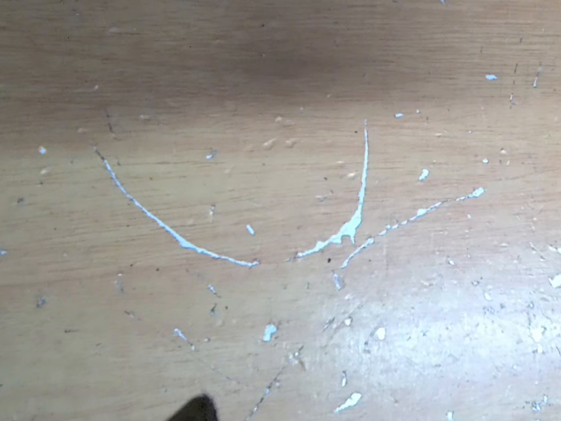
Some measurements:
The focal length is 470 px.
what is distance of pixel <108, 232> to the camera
0.211m
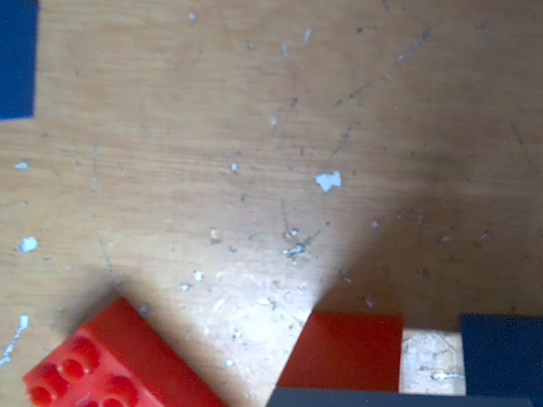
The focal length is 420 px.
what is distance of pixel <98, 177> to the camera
0.150m
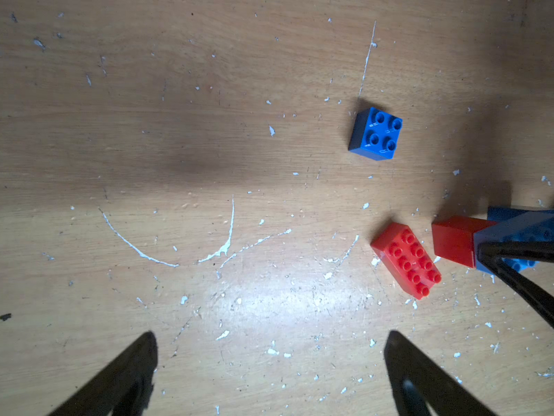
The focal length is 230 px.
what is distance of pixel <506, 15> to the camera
0.242m
